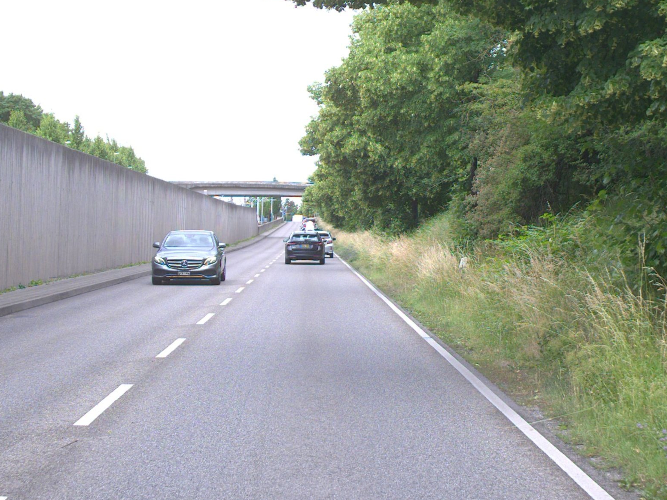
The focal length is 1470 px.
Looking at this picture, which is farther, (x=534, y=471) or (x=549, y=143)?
(x=549, y=143)

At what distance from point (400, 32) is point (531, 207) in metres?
8.59

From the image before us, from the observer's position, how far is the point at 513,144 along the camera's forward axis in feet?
103

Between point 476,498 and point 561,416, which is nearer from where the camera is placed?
point 476,498

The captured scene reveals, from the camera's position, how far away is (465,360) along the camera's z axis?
17.3m

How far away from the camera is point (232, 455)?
9.95 meters

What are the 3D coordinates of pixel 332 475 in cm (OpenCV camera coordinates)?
(-1, 141, 922)

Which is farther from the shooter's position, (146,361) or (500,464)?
(146,361)

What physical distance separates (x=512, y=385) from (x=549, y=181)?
1320cm

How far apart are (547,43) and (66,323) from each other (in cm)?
992

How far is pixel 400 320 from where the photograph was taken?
976 inches

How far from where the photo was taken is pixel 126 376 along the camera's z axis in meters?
15.0

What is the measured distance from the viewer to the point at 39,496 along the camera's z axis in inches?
329

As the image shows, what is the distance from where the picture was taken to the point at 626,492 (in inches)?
346

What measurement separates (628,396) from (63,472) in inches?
175

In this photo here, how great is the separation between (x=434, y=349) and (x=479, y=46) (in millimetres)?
16028

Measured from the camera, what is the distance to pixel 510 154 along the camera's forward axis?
30461mm

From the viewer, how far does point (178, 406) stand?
12.6m

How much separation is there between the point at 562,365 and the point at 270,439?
195 inches

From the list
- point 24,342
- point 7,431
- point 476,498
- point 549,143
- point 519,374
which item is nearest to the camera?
point 476,498

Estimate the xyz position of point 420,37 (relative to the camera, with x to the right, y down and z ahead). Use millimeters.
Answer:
(2120, -5157, 35919)

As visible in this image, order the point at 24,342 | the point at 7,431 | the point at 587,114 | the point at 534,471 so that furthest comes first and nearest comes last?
the point at 24,342 → the point at 587,114 → the point at 7,431 → the point at 534,471

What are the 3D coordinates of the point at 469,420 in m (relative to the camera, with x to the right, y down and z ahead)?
(1.09, 1.37, 11.87)
